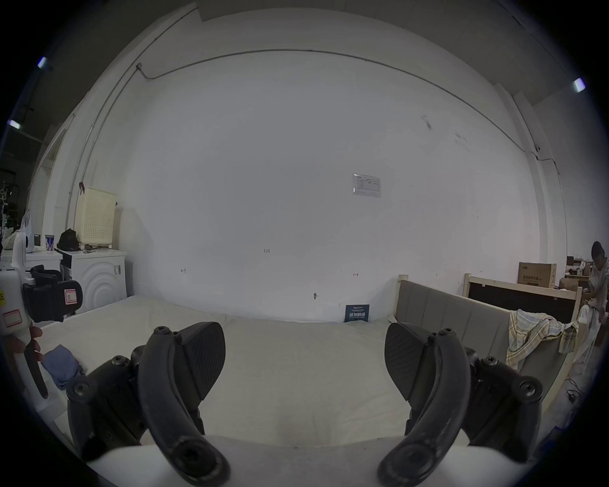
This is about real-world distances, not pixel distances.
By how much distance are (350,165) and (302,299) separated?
101.3 cm

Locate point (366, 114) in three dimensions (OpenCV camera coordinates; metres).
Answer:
(0.527, -1.102, 1.226)

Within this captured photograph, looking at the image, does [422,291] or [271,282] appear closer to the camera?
[422,291]

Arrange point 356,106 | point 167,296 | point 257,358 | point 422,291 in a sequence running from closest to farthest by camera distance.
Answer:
point 257,358 → point 422,291 → point 167,296 → point 356,106

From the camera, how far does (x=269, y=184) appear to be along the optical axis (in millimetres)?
1182

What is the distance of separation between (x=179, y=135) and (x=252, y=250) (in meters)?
1.260

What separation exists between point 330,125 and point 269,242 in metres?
1.015

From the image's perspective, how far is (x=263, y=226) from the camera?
46.24 inches

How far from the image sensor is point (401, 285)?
3.594ft

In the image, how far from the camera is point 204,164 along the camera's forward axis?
3.815 feet

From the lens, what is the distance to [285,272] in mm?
1172

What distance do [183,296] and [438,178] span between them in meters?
2.325

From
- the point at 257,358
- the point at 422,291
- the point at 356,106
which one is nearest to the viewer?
the point at 257,358

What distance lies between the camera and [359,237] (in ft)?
3.947

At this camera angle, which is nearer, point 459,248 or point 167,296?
point 167,296

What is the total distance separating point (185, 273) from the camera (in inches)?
44.82

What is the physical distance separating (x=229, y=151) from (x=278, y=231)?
73.0cm

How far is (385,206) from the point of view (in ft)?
3.997

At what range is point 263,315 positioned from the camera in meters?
1.152

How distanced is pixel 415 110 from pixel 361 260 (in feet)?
5.342

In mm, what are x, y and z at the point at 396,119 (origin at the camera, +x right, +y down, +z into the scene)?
(838, -1124, 1241)

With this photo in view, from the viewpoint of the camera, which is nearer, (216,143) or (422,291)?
(422,291)

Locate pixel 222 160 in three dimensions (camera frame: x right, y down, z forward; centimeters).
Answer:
(-61.0, -62.4, 116.9)
